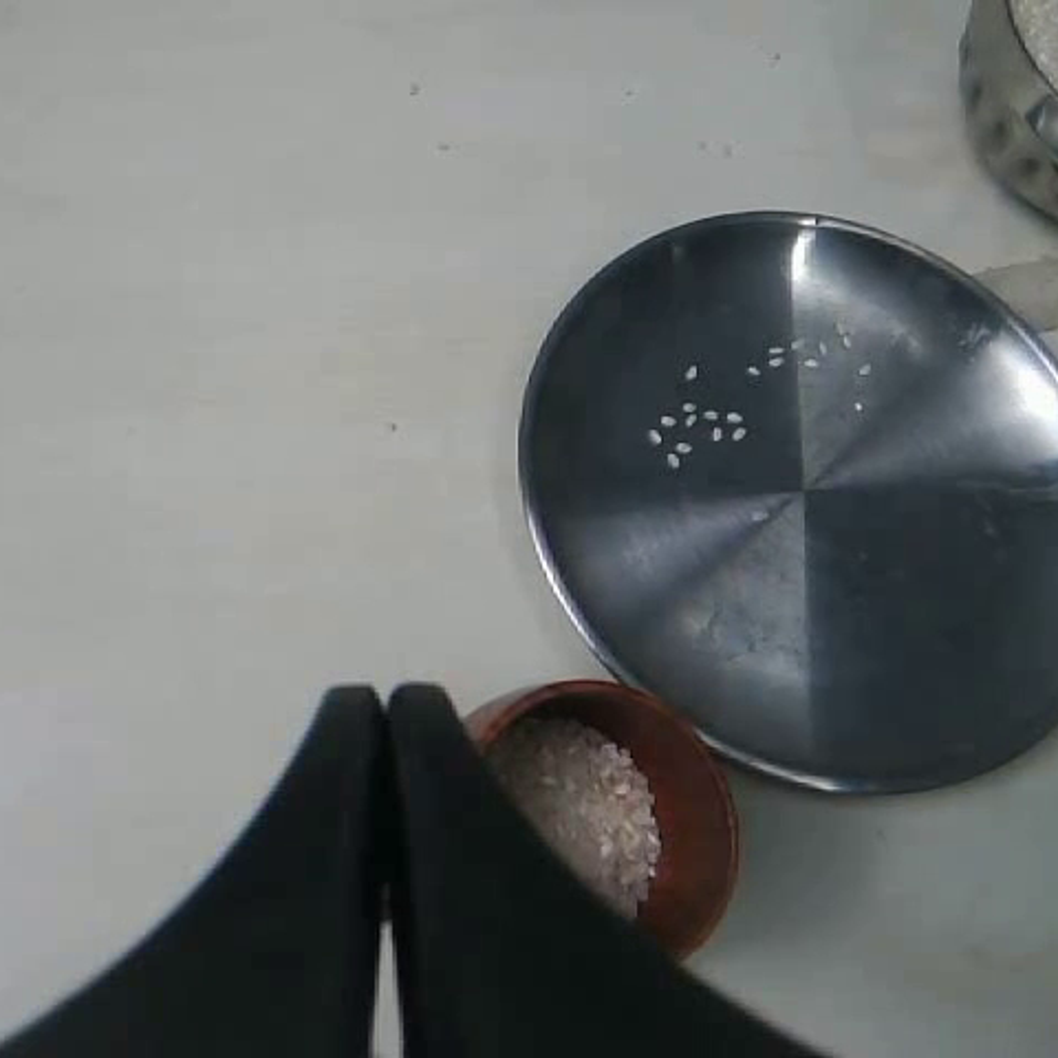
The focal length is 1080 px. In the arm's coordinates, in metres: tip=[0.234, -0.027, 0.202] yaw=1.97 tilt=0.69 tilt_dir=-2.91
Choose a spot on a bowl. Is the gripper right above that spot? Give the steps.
Bowl: at (691, 891)
Where the gripper would land: (275, 811)
Offset right in the image ≈ 0.103 m
Offset up in the image ≈ -0.018 m
Image right, in the arm's axes = (cos(yaw), sin(yaw)) = (cos(1.97), sin(1.97)) = (-0.389, 0.921)
Image up, in the arm's axes = (-sin(yaw), cos(yaw)) = (-0.921, -0.389)
Move = offset right × image right + offset up × image up = 0.103 × (-0.389, 0.921) + (-0.018) × (-0.921, -0.389) = (-0.023, 0.102) m
New position = tip + move = (0.234, -0.027) + (-0.023, 0.102) = (0.211, 0.075) m
Length of the move = √((-0.023)² + 0.102²) = 0.105 m
Lined up (within 0.02 m)? 0.105 ≥ 0.02, so no
